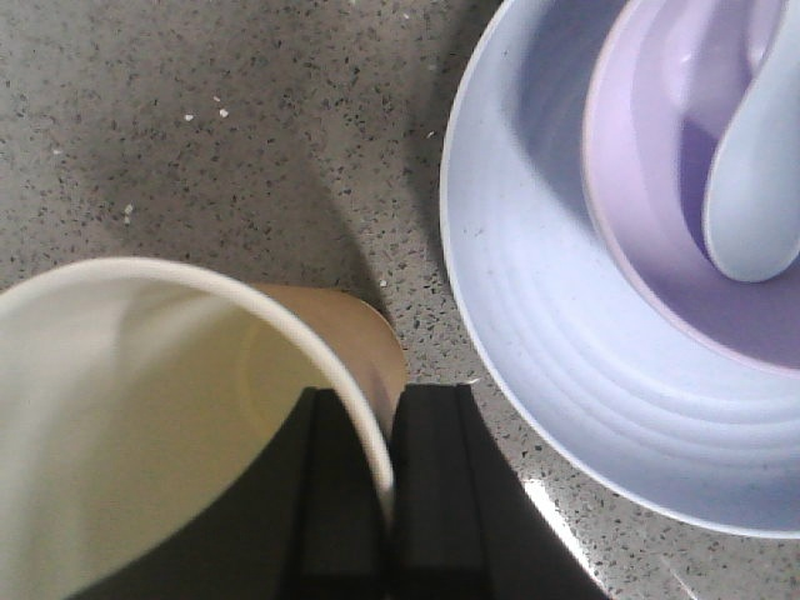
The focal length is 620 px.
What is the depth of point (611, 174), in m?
0.199
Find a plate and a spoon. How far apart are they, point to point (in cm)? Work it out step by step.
Plate: at (688, 430), depth ≈ 22.7 cm
Spoon: at (751, 203), depth ≈ 21.3 cm
Offset across the image ≈ 8.3 cm
Depth offset = 22.7 - 21.3 = 1.4 cm
Distance = √(offset across the image² + depth offset²) = √(8.3² + 1.4²) = 8.4 cm
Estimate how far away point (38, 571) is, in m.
0.116
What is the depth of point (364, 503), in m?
0.079
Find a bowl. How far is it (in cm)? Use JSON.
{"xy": [676, 68], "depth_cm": 21.3}
